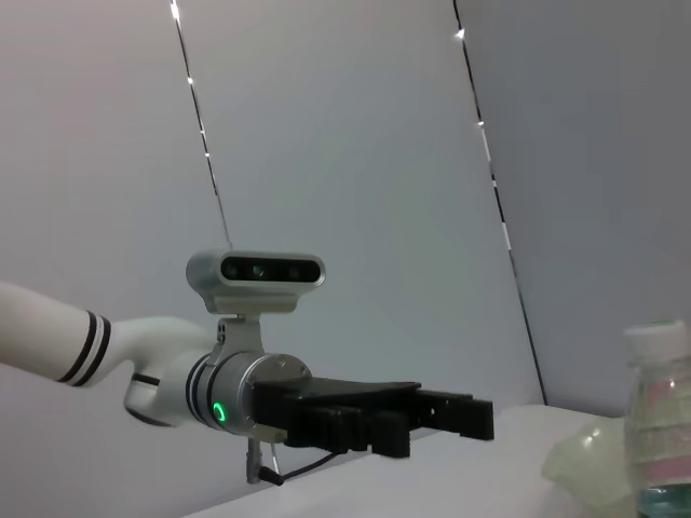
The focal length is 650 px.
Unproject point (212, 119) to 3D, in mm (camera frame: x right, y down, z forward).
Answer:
(-189, -190, 884)

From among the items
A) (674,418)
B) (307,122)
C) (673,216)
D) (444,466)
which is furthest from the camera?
(307,122)

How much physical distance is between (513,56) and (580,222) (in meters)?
0.24

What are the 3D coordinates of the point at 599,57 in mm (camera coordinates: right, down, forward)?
(273, -224, 729)

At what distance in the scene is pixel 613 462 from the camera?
0.58 meters

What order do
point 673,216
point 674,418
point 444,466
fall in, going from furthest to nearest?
point 444,466 → point 673,216 → point 674,418

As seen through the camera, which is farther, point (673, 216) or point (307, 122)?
point (307, 122)

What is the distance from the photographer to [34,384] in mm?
795

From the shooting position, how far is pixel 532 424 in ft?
2.84

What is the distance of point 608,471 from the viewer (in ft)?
1.90

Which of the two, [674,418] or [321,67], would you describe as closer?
[674,418]

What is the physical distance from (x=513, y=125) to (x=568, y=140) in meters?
0.12

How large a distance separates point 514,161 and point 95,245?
1.881 ft

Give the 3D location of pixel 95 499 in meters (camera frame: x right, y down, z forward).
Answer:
(-0.313, 0.291, 0.804)

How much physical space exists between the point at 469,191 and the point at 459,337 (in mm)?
217

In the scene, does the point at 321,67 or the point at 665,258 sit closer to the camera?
the point at 665,258

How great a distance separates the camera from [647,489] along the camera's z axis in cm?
35.7

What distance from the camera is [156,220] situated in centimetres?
85.1

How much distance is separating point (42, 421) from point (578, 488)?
0.62 m

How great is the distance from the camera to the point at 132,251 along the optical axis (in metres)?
0.84

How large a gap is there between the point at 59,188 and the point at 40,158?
0.142 feet

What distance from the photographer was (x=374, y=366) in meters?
0.92

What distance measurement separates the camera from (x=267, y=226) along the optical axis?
891 mm
